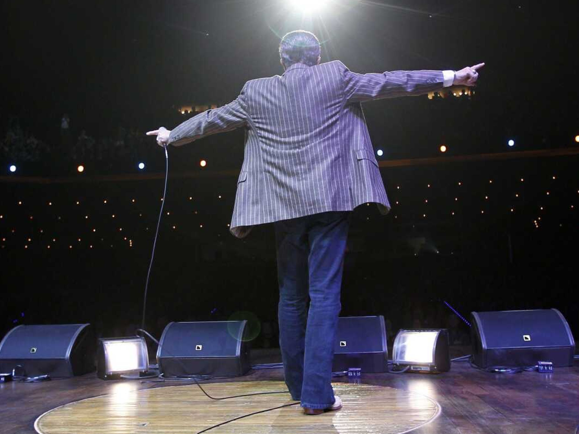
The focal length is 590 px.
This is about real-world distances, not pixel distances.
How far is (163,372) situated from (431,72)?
2.65m

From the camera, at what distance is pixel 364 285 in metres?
8.06

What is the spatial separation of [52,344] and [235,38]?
17.2ft

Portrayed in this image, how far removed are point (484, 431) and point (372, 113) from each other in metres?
6.53

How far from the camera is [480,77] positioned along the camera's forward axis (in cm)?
836

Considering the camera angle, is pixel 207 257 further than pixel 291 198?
Yes

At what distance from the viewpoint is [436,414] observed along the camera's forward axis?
220 cm

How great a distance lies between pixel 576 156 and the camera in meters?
7.69

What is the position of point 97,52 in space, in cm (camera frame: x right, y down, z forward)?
(-287, -246, 858)

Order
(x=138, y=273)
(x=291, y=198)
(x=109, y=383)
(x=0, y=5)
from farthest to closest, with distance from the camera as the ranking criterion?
(x=138, y=273)
(x=0, y=5)
(x=109, y=383)
(x=291, y=198)

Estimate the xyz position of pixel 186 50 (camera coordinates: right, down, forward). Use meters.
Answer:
(-1.54, -2.48, 8.65)

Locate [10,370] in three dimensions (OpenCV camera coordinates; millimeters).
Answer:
(-1897, 1045, 3959)

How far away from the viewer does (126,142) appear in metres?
8.43

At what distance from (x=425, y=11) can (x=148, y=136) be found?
12.9 ft

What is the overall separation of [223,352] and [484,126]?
5.59 metres

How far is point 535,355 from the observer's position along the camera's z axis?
3740 millimetres

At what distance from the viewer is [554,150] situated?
25.2 feet

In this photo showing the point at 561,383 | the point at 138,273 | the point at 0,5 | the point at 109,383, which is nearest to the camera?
the point at 561,383

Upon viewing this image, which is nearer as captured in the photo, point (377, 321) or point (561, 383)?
point (561, 383)

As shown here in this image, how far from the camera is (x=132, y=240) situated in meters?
8.43

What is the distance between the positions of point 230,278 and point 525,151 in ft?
13.9

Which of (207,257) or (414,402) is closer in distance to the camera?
(414,402)

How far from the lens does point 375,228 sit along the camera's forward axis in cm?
867
